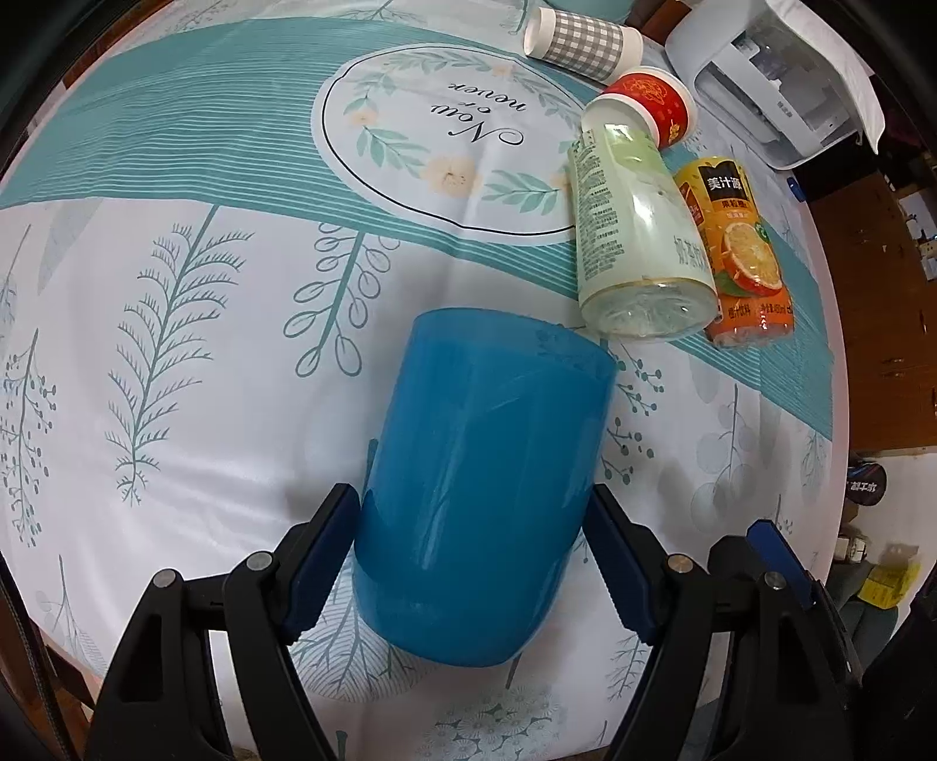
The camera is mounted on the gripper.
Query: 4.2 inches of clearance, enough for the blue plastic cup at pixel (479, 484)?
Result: yes
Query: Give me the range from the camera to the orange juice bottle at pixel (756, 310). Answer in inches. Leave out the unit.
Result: 6.0
